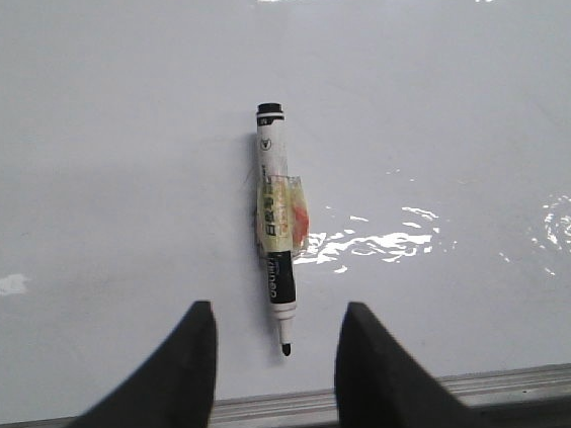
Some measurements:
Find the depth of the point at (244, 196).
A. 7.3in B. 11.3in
B
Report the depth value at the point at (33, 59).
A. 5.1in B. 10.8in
B
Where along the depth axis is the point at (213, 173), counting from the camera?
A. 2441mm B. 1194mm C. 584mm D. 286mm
D
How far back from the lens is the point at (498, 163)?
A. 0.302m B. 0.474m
A
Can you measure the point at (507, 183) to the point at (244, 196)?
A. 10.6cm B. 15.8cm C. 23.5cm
B
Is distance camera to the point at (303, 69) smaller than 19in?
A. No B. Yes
B
